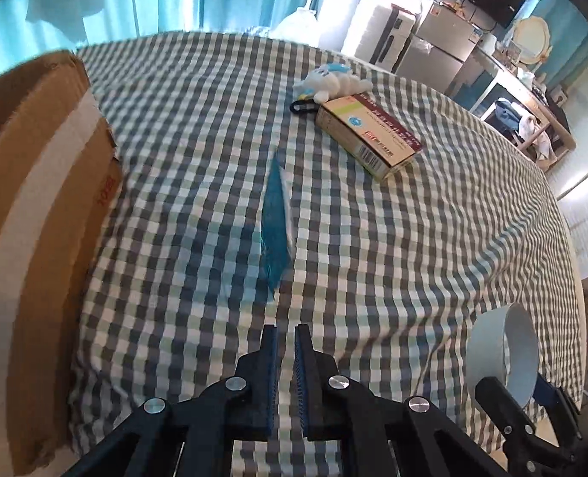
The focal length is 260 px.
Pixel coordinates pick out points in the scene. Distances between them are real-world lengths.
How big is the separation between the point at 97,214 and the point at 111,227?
0.68 inches

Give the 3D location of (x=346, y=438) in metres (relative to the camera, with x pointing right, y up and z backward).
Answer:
(0.016, -0.055, -0.056)

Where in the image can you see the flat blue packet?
(275, 225)

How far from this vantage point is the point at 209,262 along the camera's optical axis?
180 mm

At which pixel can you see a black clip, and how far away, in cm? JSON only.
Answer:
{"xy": [302, 106], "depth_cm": 24.8}

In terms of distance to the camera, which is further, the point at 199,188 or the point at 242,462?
the point at 199,188

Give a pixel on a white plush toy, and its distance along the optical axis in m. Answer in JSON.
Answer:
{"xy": [332, 83], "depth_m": 0.226}

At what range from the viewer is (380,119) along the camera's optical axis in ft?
0.795

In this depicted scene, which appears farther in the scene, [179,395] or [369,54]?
[369,54]

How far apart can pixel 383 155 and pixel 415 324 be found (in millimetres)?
149

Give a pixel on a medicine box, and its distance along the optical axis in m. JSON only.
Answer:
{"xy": [368, 134], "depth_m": 0.226}

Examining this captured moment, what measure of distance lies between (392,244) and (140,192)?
0.219m

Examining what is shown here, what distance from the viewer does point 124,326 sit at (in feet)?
0.478

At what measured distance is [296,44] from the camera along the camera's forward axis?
0.951 feet

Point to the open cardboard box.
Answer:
[16,230]

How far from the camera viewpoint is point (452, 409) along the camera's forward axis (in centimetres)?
17.0

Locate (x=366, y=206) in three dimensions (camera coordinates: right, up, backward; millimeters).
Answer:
(66, 29, -230)

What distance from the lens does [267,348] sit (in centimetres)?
9.5

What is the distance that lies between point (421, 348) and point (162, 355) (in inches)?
7.72

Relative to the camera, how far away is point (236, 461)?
12.7cm

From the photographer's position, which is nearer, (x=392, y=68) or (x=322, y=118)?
(x=322, y=118)

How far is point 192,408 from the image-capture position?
61 millimetres
